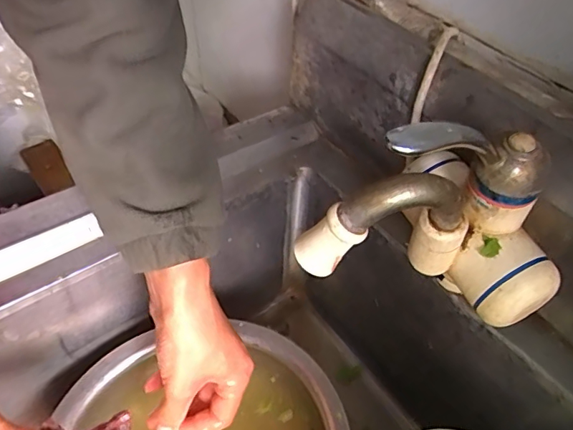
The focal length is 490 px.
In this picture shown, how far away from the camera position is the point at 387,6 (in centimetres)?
45.5

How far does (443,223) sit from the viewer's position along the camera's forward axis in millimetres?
315

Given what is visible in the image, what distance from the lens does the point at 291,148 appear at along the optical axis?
1.778 ft

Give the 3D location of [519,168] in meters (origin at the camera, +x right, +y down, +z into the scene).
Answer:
(0.145, -0.029, 0.291)

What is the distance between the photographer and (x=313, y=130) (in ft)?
1.87

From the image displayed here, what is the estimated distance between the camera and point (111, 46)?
350mm

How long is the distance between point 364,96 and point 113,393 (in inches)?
14.85

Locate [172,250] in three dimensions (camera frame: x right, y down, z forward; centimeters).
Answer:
(-8.4, 2.6, 36.8)

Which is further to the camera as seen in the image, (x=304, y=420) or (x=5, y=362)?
(x=304, y=420)

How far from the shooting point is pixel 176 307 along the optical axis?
0.38 meters

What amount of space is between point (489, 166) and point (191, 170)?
0.718 ft

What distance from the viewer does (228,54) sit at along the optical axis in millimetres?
830

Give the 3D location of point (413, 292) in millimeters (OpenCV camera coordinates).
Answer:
(127, 77, 474)

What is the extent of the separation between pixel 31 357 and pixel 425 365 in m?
0.39

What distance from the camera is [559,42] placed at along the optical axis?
46.5 cm

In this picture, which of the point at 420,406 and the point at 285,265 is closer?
the point at 420,406

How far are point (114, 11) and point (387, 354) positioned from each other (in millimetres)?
449

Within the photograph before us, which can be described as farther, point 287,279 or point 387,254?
point 287,279

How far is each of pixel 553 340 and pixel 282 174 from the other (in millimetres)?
307

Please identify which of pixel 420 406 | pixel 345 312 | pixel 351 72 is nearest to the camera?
pixel 351 72

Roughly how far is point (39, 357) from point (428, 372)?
1.264 feet

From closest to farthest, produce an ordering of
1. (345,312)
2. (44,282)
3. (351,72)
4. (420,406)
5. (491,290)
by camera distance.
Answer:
(491,290), (44,282), (351,72), (420,406), (345,312)

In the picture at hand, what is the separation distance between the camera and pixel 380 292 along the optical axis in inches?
21.01
